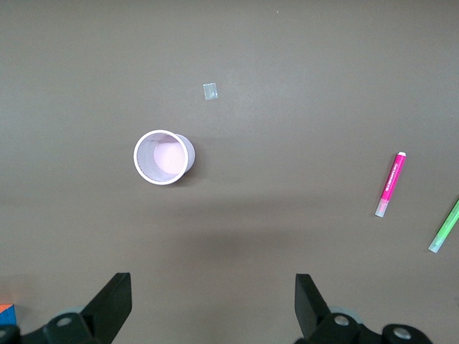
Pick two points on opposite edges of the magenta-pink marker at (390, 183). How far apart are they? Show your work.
Physical size ≈ 13.2 cm
Opposite edges: (379, 215), (402, 152)
Size in the image = √((402 - 379)² + (215 - 152)²) = 67 px
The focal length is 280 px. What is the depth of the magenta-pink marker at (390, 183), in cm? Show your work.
Depth = focal length · physical size / size in the image = 280 · 13.2 / 67 = 55.2 cm
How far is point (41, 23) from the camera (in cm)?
50.8
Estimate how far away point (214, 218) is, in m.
0.561
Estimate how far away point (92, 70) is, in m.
0.519
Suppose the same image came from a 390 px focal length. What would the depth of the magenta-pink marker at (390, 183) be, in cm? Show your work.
Depth = focal length · physical size / size in the image = 390 · 13.2 / 67 = 76.8 cm
